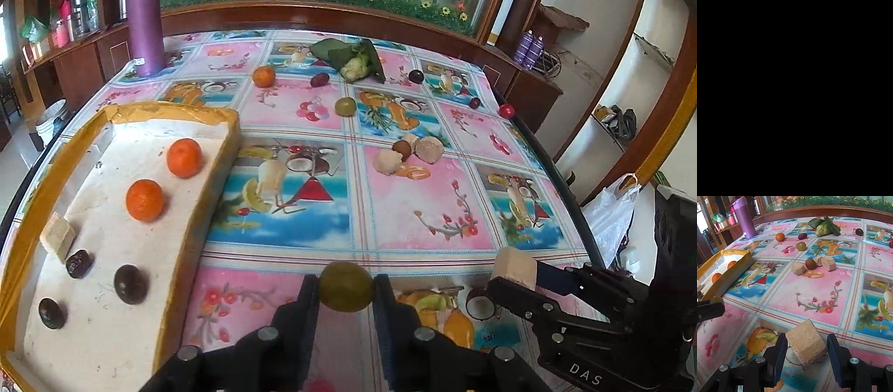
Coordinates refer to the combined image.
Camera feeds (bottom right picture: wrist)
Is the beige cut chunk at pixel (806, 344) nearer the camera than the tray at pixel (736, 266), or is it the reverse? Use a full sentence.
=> Depth-wise, of the beige cut chunk at pixel (806, 344) and the tray at pixel (736, 266), the nearer is the beige cut chunk.
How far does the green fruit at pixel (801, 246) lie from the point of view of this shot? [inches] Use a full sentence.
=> The green fruit at pixel (801, 246) appears at a camera distance of 11.5 inches.
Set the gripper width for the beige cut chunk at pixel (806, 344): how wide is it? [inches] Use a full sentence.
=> The estimated width of the beige cut chunk at pixel (806, 344) is 1.1 inches.
